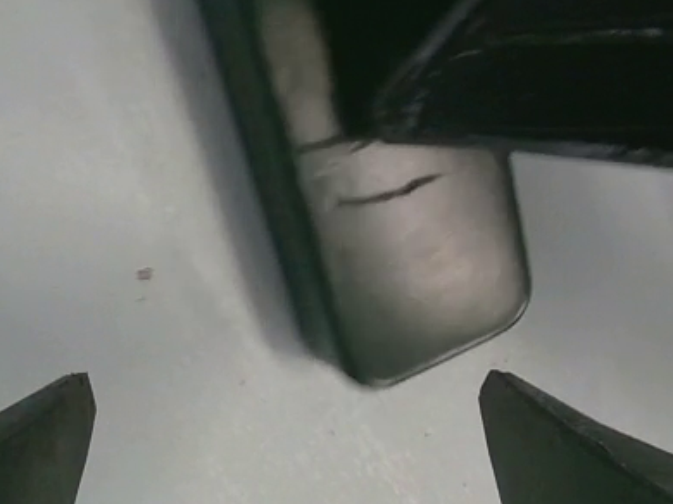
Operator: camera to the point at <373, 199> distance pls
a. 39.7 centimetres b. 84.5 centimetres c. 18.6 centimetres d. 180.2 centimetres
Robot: c. 18.6 centimetres
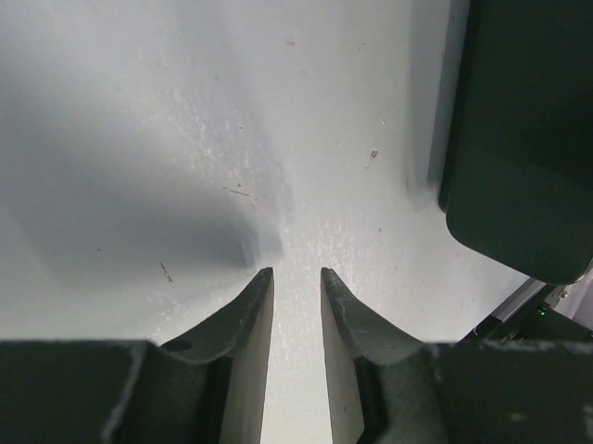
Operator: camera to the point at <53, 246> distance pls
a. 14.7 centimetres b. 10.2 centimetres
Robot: b. 10.2 centimetres
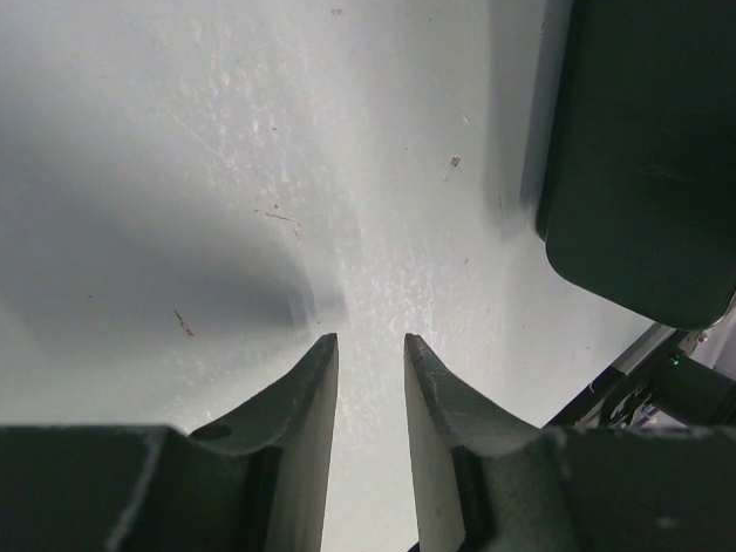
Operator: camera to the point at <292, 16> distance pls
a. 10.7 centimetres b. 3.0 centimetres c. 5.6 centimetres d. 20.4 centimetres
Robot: a. 10.7 centimetres
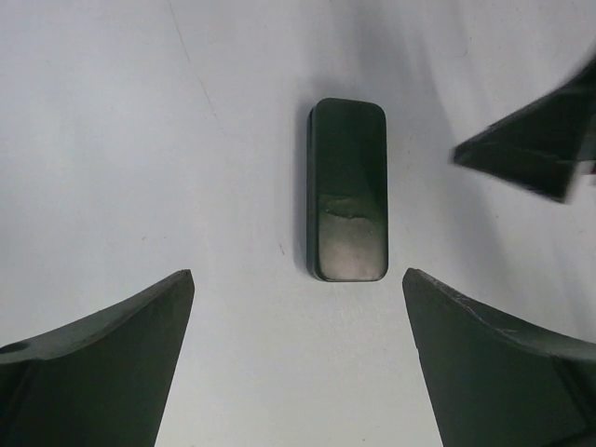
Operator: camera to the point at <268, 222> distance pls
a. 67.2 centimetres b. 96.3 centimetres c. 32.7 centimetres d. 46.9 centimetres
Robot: c. 32.7 centimetres
